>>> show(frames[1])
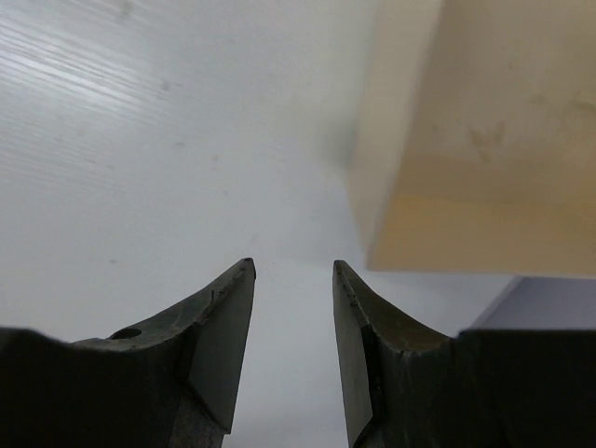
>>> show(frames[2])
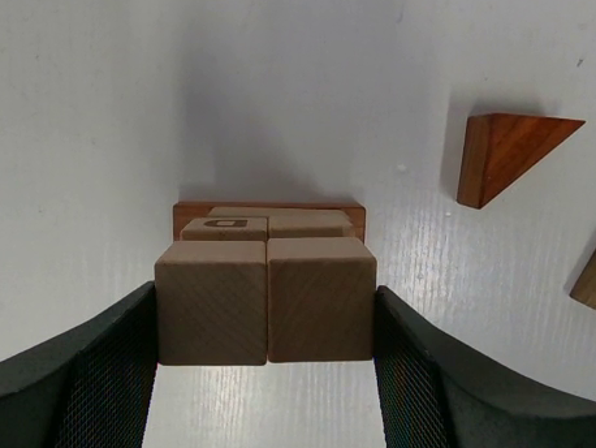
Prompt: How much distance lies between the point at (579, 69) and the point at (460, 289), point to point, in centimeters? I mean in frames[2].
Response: Estimated: 12.1 centimeters.

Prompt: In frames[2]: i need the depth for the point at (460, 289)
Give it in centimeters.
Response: It's 26.2 centimeters away.

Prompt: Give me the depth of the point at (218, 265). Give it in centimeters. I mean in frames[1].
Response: Roughly 24.9 centimeters.

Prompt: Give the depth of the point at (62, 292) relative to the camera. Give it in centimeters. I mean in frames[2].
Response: Close to 25.0 centimeters.

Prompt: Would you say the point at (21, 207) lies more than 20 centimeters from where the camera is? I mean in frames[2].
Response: Yep.

